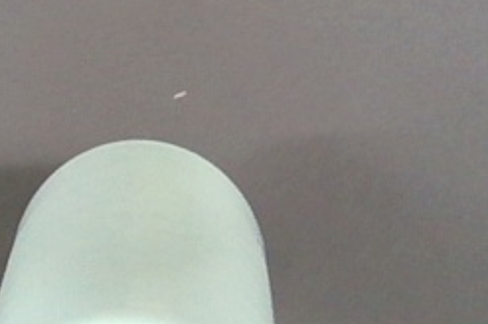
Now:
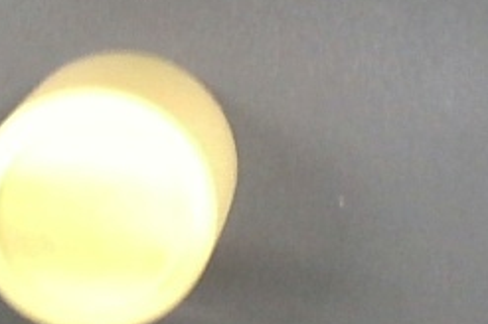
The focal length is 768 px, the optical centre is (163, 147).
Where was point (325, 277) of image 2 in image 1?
out of view
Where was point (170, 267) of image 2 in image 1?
out of view
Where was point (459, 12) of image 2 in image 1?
out of view
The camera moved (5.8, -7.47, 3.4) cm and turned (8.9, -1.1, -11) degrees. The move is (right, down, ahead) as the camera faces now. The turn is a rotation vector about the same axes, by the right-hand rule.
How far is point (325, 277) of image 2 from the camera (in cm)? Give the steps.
Same point in image 1: out of view, so can't triangulate
Depth ≈ 25.8 cm
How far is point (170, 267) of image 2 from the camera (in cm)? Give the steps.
Same point in image 1: out of view, so can't triangulate
Depth ≈ 17.3 cm
